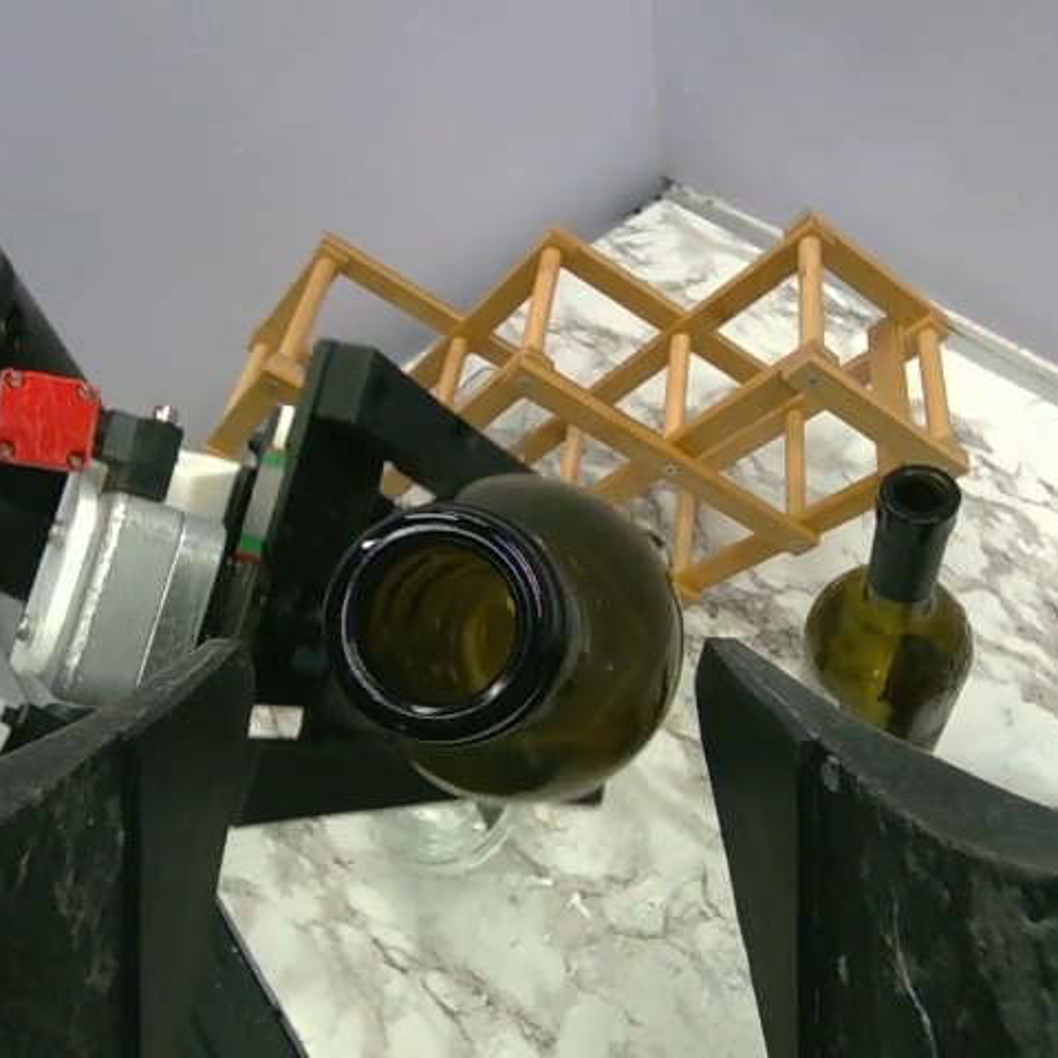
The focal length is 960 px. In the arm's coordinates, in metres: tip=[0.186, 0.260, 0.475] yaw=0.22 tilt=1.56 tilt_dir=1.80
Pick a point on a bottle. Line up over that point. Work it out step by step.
Bottle: pixel (887, 622)
Spot straight below the gripper: (478, 656)
Offset right in the image ~ 0.130 m
Offset up in the image ~ 0.153 m
Image right, in the arm's axes = (cos(yaw), sin(yaw)) = (cos(0.22), sin(0.22)) = (0.976, 0.218)
Image up, in the arm's axes = (-sin(yaw), cos(yaw)) = (-0.218, 0.976)
Move = offset right * image right + offset up * image up = 0.130 * (0.976, 0.218) + 0.153 * (-0.218, 0.976) = (0.094, 0.178) m
Goal = tip + move = (0.186, 0.260) + (0.094, 0.178) = (0.280, 0.438) m
Distance to move = sqrt(0.094**2 + 0.178**2) = 0.201 m
Lined up before the move (within 0.02 m)? 0.201 >= 0.02, so no
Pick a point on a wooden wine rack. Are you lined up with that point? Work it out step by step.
Wooden wine rack: pixel (796, 386)
Spot straight below the gripper: (478, 656)
Offset right in the image ~ 0.117 m
Offset up in the image ~ 0.297 m
Image right, in the arm's axes = (cos(yaw), sin(yaw)) = (cos(0.22), sin(0.22)) = (0.976, 0.218)
Image up, in the arm's axes = (-sin(yaw), cos(yaw)) = (-0.218, 0.976)
Move = offset right * image right + offset up * image up = 0.117 * (0.976, 0.218) + 0.297 * (-0.218, 0.976) = (0.049, 0.315) m
Goal = tip + move = (0.186, 0.260) + (0.049, 0.315) = (0.235, 0.575) m
Distance to move = sqrt(0.049**2 + 0.315**2) = 0.319 m
Lined up (within 0.02 m)? 0.319 >= 0.02, so no
